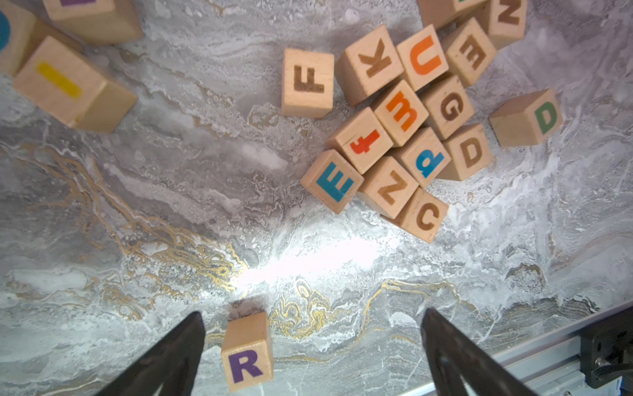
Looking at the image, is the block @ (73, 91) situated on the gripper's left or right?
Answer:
left
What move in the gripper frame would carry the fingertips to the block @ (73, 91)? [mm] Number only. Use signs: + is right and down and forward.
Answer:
(-119, -81, 57)
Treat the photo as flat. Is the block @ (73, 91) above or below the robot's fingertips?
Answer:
above
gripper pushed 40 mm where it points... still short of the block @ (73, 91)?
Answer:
yes
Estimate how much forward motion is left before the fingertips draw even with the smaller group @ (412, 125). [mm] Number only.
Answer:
90
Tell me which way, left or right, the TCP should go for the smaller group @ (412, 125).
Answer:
right
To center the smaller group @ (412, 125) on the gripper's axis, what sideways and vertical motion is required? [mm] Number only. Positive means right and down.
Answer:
(66, -59)
